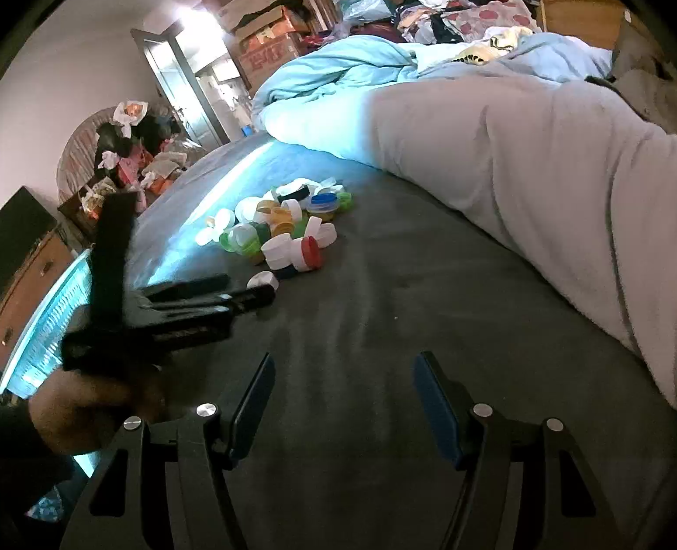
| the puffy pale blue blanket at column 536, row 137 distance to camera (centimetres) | 14.1 |
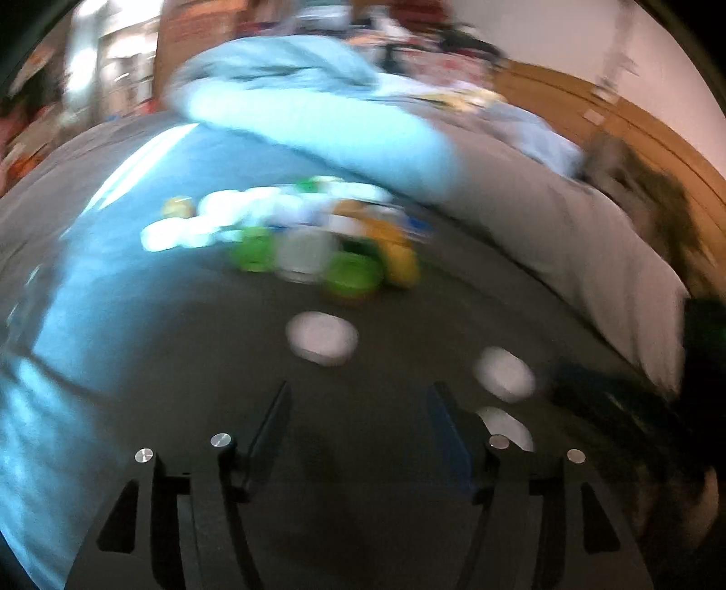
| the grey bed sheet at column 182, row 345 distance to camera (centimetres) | 13.2 |
